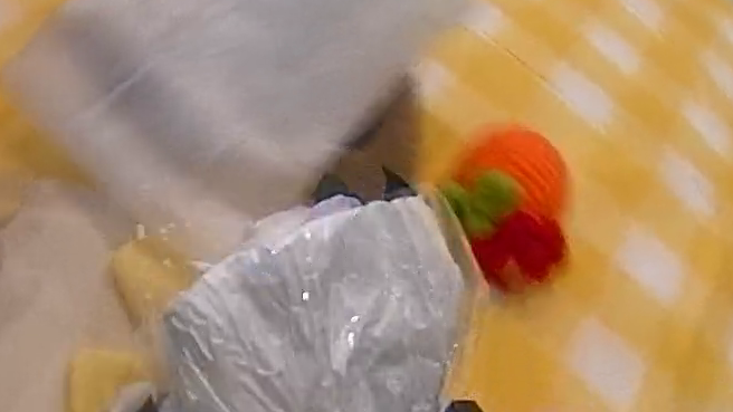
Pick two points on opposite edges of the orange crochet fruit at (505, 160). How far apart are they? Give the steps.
True size ≈ 3.8 cm
Endpoints: (469, 146), (568, 185)
Size in pixels = √((568 − 469)² + (185 − 146)²) = 106 px
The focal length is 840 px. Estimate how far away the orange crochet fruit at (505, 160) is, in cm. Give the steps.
Distance = focal length × true size / size in pixels = 840 × 3.8 / 106 = 30.1 cm
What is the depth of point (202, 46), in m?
0.242
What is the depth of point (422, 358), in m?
0.134
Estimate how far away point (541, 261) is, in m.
0.277
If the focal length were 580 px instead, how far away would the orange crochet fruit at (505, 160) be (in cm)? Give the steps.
Distance = focal length × true size / size in pixels = 580 × 3.8 / 106 = 20.8 cm
